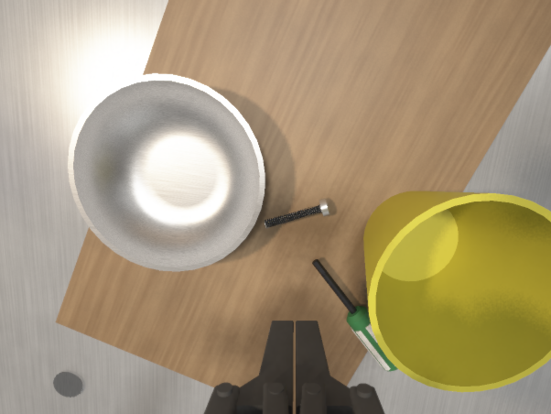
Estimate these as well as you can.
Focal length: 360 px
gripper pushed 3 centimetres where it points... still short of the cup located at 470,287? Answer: Yes.
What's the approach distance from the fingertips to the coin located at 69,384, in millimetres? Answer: About 98 millimetres.
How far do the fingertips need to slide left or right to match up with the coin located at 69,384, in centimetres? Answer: Roughly 16.9 centimetres to the left.
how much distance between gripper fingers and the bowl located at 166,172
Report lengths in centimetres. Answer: Approximately 13.6 centimetres.
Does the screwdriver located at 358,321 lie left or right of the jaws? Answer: The answer is right.
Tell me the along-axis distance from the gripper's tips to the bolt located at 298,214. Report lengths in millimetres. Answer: Around 85 millimetres to go.
